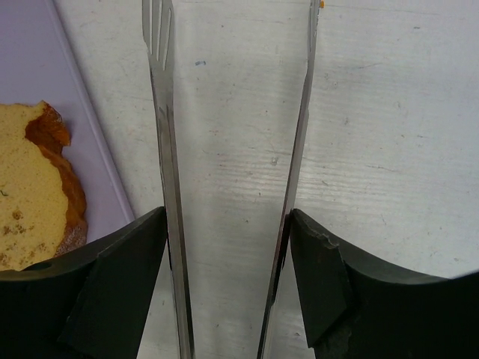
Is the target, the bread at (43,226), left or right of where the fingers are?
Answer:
left
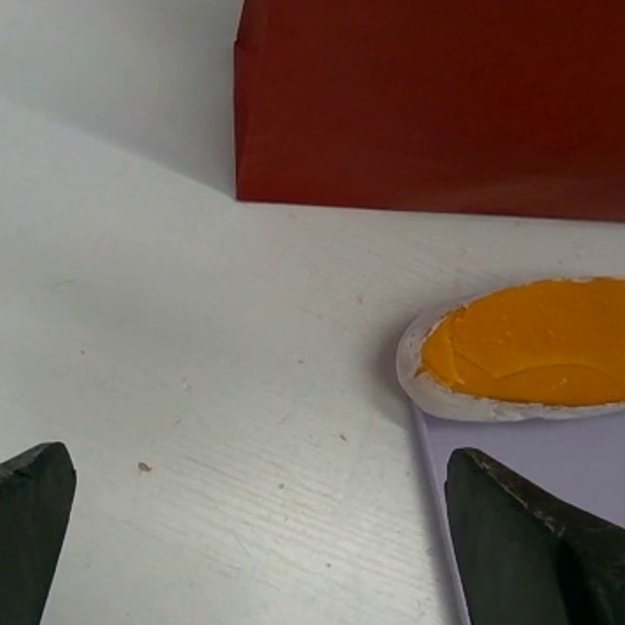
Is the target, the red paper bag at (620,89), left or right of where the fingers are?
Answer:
right
